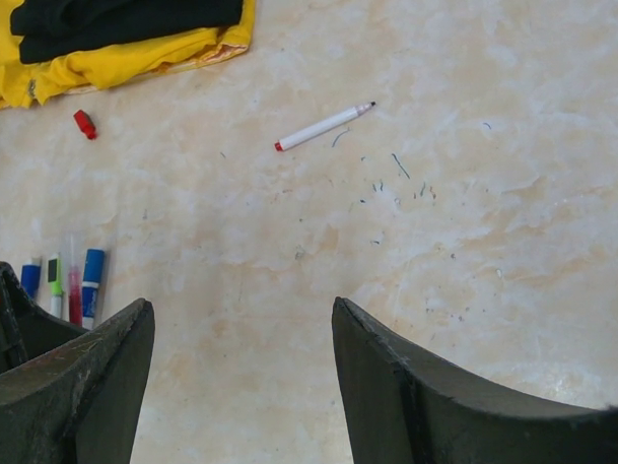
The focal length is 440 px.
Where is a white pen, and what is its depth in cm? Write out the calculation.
Pixel: (325, 126)
Endpoints: (276, 148), (374, 103)
Size in pixels = sqrt((374 - 276)**2 + (148 - 103)**2) = 108 px
Actual size ~ 8.5 cm
Depth = focal length * actual size / size in pixels = 440 * 8.5 / 108 = 34.6 cm
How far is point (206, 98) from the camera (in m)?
0.41
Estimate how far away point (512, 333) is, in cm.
28.1
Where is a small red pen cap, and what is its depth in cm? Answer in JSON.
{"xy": [85, 124], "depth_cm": 44.8}
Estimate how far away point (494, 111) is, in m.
0.32
